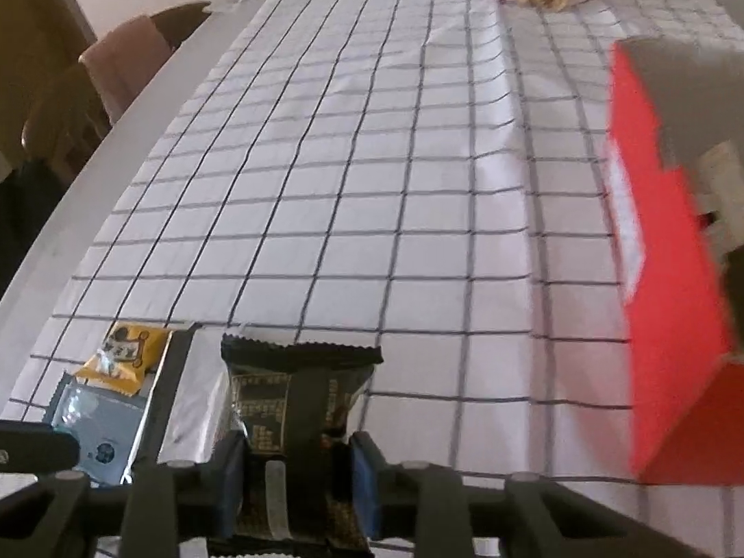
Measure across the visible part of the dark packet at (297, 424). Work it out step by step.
Real size ≈ 5.7 cm
Endpoints: (292, 555), (301, 343)
Size in the image = √((301 - 292)² + (555 - 343)²) = 212 px
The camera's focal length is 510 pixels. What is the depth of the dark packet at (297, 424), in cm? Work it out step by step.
Distance = focal length × real size / size in the image = 510 × 5.7 / 212 = 13.7 cm
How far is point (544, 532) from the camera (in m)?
0.066
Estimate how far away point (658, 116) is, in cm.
16.5
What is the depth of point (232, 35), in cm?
64.1
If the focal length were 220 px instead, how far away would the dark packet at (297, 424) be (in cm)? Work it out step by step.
Distance = focal length × real size / size in the image = 220 × 5.7 / 212 = 5.9 cm
